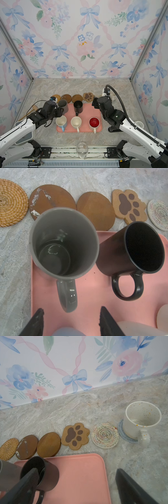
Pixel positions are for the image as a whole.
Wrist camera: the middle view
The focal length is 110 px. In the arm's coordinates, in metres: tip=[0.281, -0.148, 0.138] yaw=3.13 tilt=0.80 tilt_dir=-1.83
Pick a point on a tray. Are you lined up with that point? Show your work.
Tray: pixel (94, 285)
Going straight down, the gripper lands at: (52, 300)
Offset right in the picture ~ 0.088 m
Offset up in the picture ~ 0.024 m
Picture right, in the arm's axes = (cos(yaw), sin(yaw)) = (cos(3.13), sin(3.13)) = (-1.000, 0.012)
Picture up, in the arm's axes = (-sin(yaw), cos(yaw)) = (-0.012, -1.000)
Move = offset right * picture right + offset up * picture up = 0.088 * (-1.000, 0.012) + 0.024 * (-0.012, -1.000) = (-0.088, -0.023) m
Target = tip + move = (0.281, -0.148) + (-0.088, -0.023) = (0.193, -0.171) m
Length of the move = sqrt((-0.088)**2 + (-0.023)**2) = 0.091 m
Lined up (within 0.02 m)? 0.091 >= 0.02, so no
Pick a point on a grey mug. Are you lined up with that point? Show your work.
Grey mug: pixel (63, 242)
Going straight down, the gripper lands at: (52, 300)
Offset right in the picture ~ 0.014 m
Offset up in the picture ~ 0.102 m
Picture right, in the arm's axes = (cos(yaw), sin(yaw)) = (cos(3.13), sin(3.13)) = (-1.000, 0.012)
Picture up, in the arm's axes = (-sin(yaw), cos(yaw)) = (-0.012, -1.000)
Move = offset right * picture right + offset up * picture up = 0.014 * (-1.000, 0.012) + 0.102 * (-0.012, -1.000) = (-0.015, -0.102) m
Target = tip + move = (0.281, -0.148) + (-0.015, -0.102) = (0.266, -0.250) m
Length of the move = sqrt((-0.015)**2 + (-0.102)**2) = 0.103 m
Lined up (within 0.02 m)? 0.103 >= 0.02, so no
